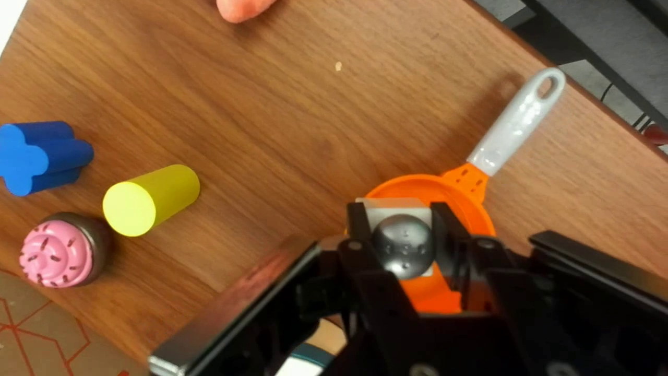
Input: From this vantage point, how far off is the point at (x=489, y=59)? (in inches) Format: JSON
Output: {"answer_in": 9.0}
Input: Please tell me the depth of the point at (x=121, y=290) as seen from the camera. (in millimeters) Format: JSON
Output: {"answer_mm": 287}
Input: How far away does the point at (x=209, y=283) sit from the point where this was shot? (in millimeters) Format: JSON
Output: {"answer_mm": 278}
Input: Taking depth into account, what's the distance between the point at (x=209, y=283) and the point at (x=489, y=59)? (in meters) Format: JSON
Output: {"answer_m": 0.240}
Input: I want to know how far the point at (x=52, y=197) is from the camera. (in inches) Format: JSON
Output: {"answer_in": 10.9}
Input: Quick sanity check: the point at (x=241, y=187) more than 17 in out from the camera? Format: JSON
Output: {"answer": false}
